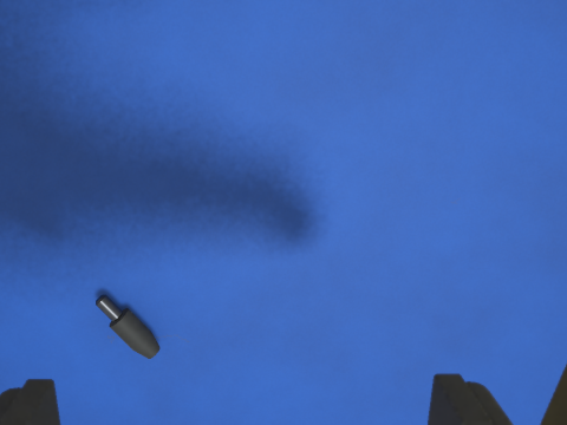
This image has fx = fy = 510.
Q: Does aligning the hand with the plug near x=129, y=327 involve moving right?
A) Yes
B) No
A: B)
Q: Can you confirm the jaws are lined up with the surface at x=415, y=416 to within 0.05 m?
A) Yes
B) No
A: B)
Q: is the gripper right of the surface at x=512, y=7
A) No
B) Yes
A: A)
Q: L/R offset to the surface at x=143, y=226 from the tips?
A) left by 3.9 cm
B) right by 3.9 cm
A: A)
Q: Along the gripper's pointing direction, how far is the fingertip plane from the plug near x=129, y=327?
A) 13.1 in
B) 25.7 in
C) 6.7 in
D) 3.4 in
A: D)
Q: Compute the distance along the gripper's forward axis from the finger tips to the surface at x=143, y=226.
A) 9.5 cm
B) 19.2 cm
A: A)
